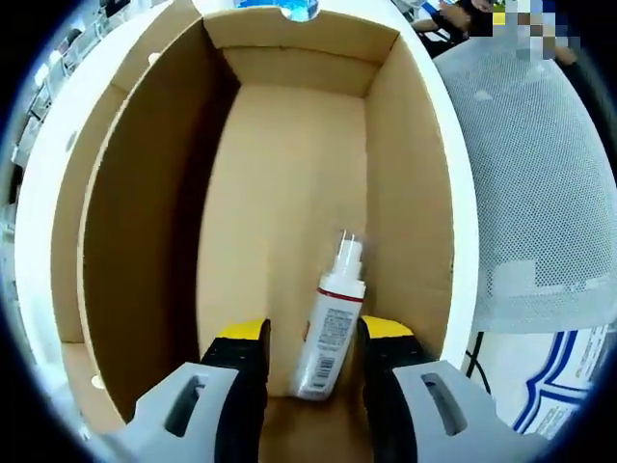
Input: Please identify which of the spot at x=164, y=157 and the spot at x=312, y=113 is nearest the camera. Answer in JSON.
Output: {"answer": "spot at x=164, y=157"}
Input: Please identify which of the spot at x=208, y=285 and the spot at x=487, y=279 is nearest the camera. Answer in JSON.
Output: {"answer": "spot at x=208, y=285"}
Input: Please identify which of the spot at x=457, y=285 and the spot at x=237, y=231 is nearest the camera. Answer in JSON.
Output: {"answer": "spot at x=237, y=231"}
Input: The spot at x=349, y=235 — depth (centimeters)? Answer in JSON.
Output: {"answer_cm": 15.0}
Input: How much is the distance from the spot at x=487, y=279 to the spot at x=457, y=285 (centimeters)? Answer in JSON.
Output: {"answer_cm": 6.2}
